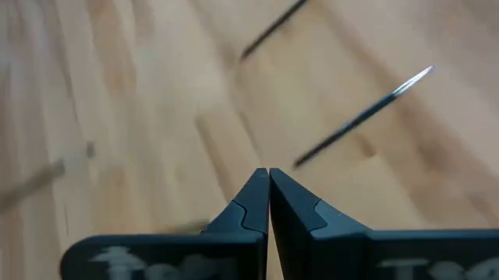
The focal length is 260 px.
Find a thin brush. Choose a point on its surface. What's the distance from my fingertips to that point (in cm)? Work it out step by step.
Where the fingertips would meet: at (273, 181), depth ~ 10.9 cm
Thin brush: at (401, 90), depth ~ 21.7 cm
Forward = object depth - fingertip depth = 21.7 - 10.9 = 10.8 cm
Right of the fingertips ~ 12.1 cm
Down from the fingertips ~ -5.9 cm
Straight-line distance = sqrt(forward**2 + right**2 + down**2) = sqrt(10.8**2 + 12.1**2 + (-5.9)**2) = 17.3 cm
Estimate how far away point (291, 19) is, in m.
0.263
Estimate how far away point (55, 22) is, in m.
0.361
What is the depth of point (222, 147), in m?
0.243
